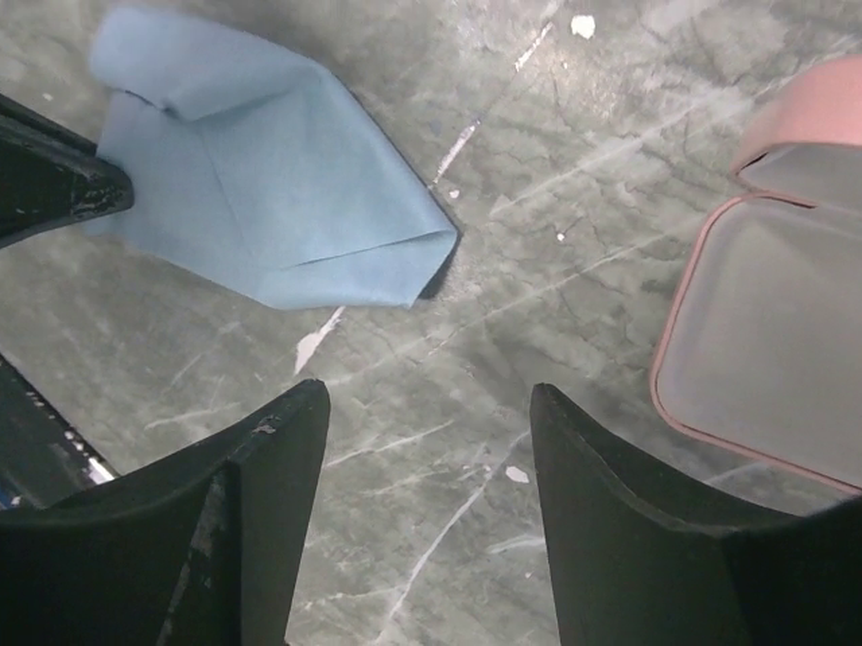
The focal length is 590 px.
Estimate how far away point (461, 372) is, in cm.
20.0
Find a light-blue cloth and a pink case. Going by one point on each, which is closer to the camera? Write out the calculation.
Light-blue cloth: pixel (284, 207), depth: about 19.9 cm
Pink case: pixel (831, 364), depth: about 16.5 cm
Compare the depths: 16.5 < 19.9
Closer to the camera: pink case
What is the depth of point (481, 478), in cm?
20.6
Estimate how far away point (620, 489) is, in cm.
7.9
